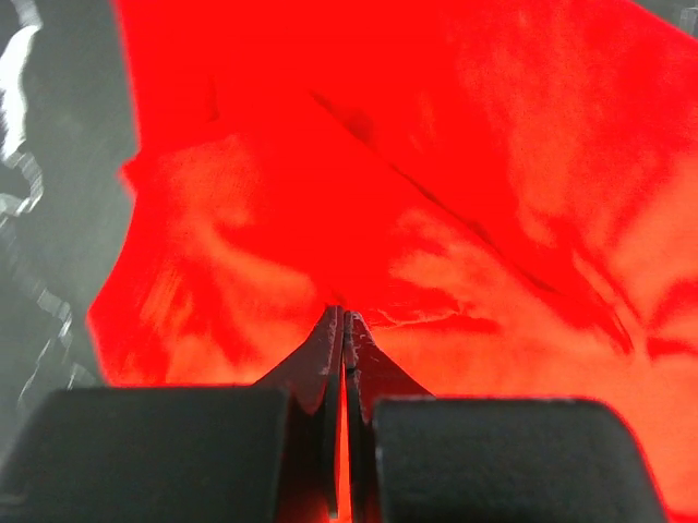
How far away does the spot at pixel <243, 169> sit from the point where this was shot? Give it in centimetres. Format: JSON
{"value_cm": 16.7}
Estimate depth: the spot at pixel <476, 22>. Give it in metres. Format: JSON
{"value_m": 0.149}
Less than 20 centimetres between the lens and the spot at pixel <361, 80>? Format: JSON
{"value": true}
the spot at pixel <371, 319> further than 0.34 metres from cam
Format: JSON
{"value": false}
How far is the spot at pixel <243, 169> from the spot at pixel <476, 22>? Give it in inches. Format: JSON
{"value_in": 4.0}
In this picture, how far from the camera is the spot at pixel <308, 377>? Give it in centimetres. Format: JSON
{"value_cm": 8.7}
